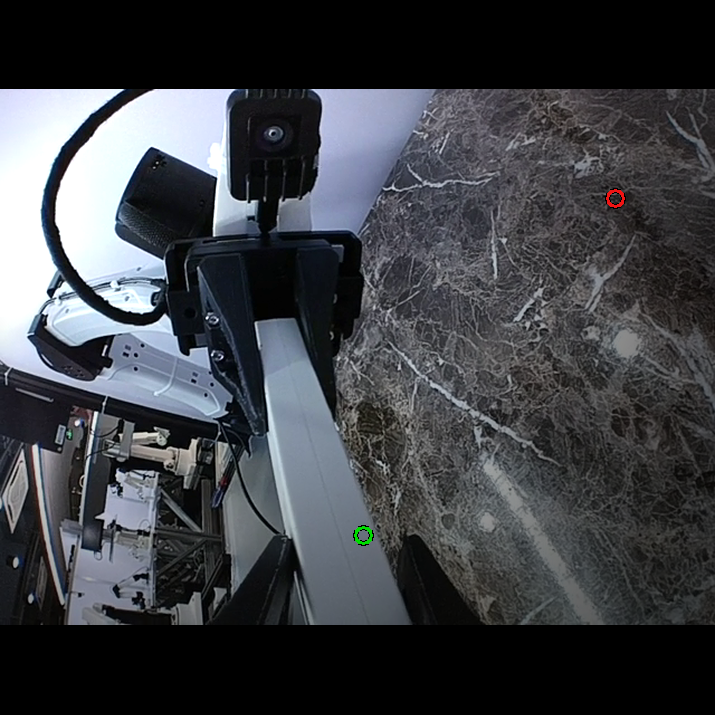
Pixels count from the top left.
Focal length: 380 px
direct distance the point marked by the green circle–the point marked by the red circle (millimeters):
311
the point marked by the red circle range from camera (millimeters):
237
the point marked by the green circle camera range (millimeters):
84
